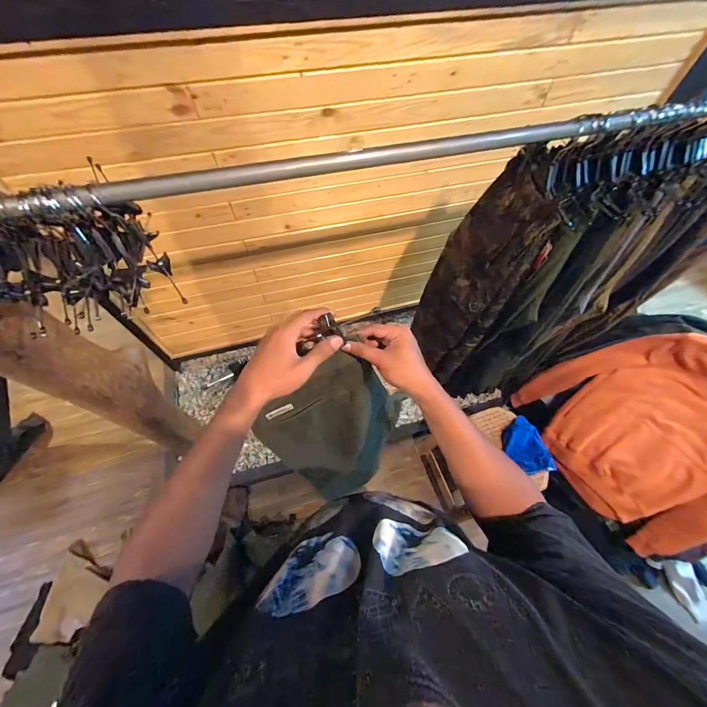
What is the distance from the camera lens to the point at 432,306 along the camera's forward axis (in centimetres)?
109.5

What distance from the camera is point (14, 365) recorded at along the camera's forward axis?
1.993 feet

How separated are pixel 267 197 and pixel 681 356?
1461mm

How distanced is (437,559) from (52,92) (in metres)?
1.106

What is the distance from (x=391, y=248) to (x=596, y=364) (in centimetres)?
91.9

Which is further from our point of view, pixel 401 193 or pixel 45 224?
pixel 401 193

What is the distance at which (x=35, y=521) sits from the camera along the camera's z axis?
1388 mm

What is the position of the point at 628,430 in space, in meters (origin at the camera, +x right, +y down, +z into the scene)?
(0.934, 0.261, 1.067)

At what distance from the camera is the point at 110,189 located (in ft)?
1.594

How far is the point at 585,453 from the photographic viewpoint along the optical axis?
1121 millimetres

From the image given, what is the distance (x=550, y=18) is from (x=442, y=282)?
0.688 m

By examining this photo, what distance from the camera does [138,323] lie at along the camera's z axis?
124.4 centimetres

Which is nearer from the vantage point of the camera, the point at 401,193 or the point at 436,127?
the point at 436,127

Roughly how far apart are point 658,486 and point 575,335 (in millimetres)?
534

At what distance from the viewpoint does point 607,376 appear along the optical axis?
1.131 m

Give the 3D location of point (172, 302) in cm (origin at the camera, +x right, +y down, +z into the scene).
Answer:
(-67.4, -18.8, 116.9)

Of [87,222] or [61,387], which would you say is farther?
[61,387]

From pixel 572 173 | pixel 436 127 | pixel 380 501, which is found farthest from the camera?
pixel 436 127

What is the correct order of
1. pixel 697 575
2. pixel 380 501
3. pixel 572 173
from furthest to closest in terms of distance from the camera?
pixel 697 575 > pixel 572 173 > pixel 380 501

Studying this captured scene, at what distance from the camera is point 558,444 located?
1.180 metres

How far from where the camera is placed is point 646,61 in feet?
3.204

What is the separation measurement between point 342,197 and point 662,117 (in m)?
0.780

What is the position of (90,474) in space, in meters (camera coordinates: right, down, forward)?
(-1.301, 0.597, 1.558)
